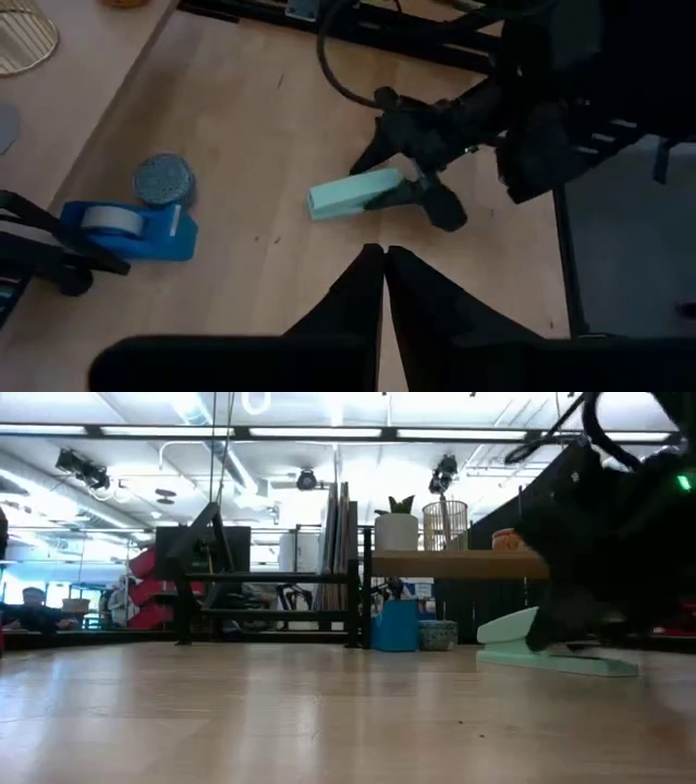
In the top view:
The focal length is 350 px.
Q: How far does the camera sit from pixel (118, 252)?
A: 34.4 centimeters
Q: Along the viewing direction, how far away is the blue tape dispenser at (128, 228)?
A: 34.0 centimeters
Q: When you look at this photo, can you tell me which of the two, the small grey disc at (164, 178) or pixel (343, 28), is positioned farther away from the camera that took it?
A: Pixel (343, 28)
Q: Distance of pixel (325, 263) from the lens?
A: 41.3 centimeters
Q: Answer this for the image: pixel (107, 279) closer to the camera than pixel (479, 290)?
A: Yep
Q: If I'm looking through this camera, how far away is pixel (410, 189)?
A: 37.6 centimeters
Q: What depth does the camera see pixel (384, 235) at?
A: 43.9 centimeters
